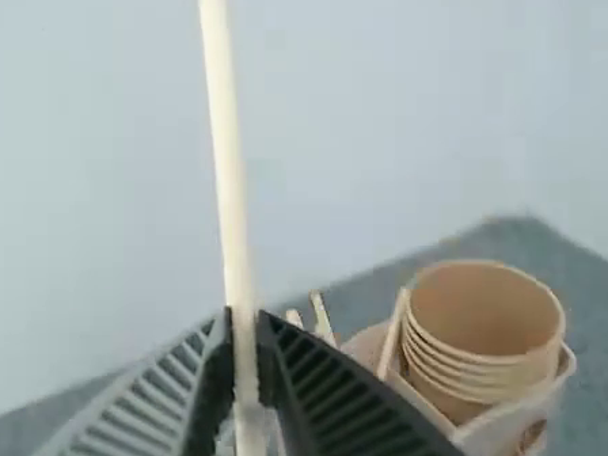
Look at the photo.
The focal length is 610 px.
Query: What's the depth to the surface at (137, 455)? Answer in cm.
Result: 8.5
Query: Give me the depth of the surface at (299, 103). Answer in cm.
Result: 53.3
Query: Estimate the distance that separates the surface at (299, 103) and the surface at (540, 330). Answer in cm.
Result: 29.6
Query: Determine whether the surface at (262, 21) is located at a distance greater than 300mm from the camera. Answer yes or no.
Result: Yes
